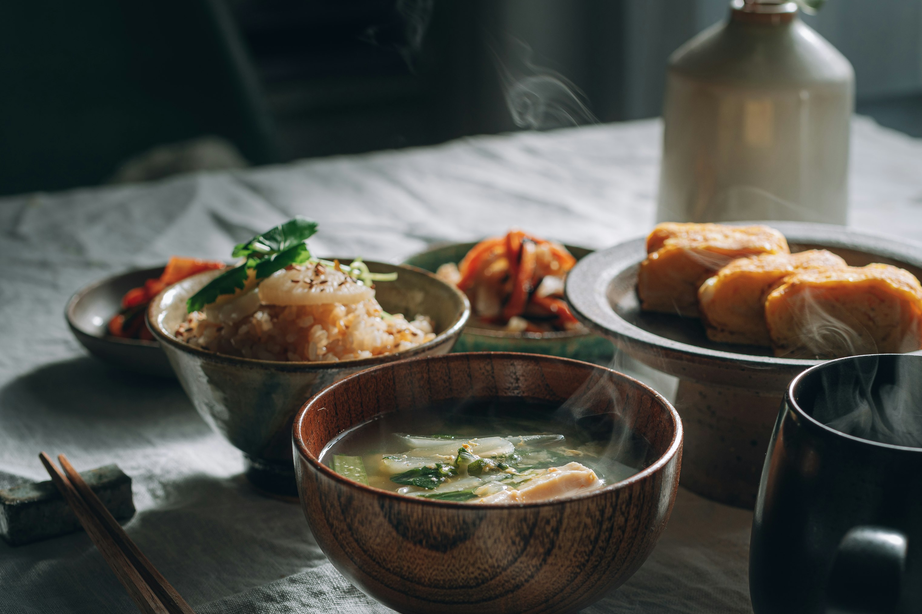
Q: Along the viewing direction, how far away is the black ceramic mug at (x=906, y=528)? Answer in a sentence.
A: In camera coordinates, the black ceramic mug at (x=906, y=528) has a depth of 44.6 centimetres.
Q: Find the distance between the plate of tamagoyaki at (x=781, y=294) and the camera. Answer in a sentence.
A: Measured from the camera, the plate of tamagoyaki at (x=781, y=294) is 59.5 centimetres away.
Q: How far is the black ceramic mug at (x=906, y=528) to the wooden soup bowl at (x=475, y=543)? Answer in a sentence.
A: Going straight from the black ceramic mug at (x=906, y=528) to the wooden soup bowl at (x=475, y=543) covers 12.4 centimetres.
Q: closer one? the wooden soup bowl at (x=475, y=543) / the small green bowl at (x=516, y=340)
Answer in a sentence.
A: In the comparison between the wooden soup bowl at (x=475, y=543) and the small green bowl at (x=516, y=340), the closer to the camera is the wooden soup bowl.
